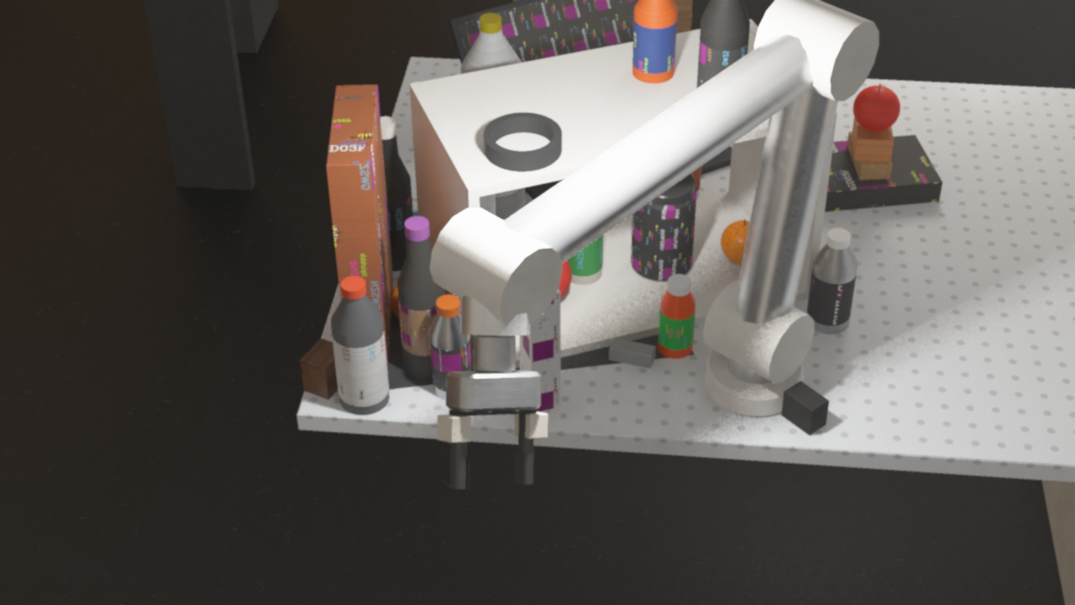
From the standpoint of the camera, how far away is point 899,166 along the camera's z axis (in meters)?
2.46

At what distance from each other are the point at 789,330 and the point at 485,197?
20.38 inches

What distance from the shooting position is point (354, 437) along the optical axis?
3.22 metres

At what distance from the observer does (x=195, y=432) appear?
3.23m

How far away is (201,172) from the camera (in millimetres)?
3847

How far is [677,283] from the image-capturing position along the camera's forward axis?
2.12 m

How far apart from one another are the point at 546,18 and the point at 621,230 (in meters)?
0.41

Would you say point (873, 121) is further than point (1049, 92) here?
No

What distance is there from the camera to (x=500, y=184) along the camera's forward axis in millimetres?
1974

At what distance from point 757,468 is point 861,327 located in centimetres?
95.9

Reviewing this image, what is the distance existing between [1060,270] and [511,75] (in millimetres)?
831

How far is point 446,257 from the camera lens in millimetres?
1726

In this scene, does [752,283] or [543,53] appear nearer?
[752,283]

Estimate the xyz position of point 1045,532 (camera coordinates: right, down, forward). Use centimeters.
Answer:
(93.2, 42.2, 301.2)

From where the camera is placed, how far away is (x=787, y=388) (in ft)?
6.83

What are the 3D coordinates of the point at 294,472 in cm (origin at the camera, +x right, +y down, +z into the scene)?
(-46.6, 32.6, 314.4)

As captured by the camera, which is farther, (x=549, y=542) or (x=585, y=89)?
(x=549, y=542)
